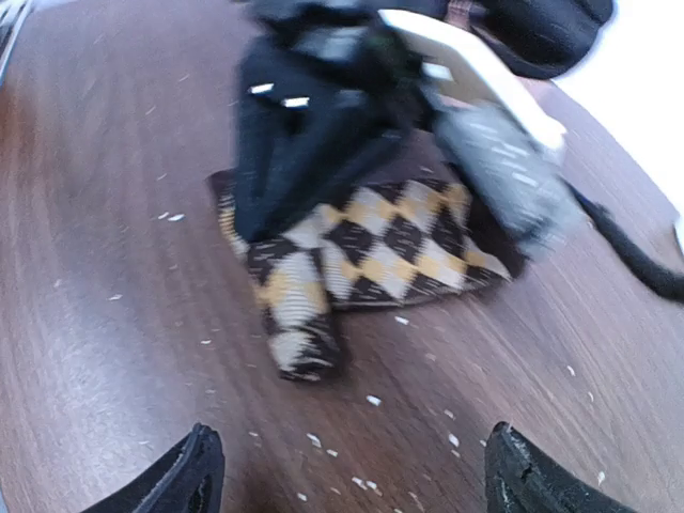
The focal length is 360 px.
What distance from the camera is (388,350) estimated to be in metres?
0.16

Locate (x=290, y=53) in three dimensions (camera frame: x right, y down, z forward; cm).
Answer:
(-2.2, -7.7, 12.4)

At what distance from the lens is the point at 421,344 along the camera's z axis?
0.16m

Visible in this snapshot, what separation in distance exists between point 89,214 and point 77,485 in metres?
0.13

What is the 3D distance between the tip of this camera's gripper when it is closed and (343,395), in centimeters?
5.0

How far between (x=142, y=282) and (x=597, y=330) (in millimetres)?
267

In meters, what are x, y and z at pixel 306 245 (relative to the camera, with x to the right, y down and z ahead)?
(-0.017, -0.004, 0.150)

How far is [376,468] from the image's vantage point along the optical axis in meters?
0.13

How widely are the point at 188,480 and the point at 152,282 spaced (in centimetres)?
10.4

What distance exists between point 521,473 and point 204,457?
7.4cm

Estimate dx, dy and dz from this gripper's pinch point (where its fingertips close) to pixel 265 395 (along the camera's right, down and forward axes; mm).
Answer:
(-34, 2, 42)

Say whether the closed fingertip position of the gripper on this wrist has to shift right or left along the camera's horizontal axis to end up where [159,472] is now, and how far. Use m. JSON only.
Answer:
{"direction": "left", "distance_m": 0.043}

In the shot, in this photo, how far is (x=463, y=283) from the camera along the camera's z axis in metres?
0.18

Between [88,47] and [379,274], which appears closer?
[379,274]

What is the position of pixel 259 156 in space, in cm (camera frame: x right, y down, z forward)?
(-3.7, -4.1, 14.4)

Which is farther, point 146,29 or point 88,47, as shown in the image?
point 146,29

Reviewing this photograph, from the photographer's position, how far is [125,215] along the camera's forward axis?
163 mm

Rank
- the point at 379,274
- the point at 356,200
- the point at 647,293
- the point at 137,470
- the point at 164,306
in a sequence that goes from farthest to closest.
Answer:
the point at 647,293 > the point at 356,200 > the point at 379,274 > the point at 164,306 > the point at 137,470

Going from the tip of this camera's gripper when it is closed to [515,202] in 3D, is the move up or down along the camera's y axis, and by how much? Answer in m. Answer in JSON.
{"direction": "up", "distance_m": 0.069}

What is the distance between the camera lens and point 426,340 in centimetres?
16.6

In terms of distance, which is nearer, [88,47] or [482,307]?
[482,307]

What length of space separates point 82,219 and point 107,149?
57 mm

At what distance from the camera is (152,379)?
0.12 meters

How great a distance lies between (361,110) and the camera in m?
0.12

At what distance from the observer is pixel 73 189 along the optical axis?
16.2 centimetres

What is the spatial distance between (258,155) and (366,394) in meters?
0.11

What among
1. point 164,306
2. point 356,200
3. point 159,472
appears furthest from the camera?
point 356,200
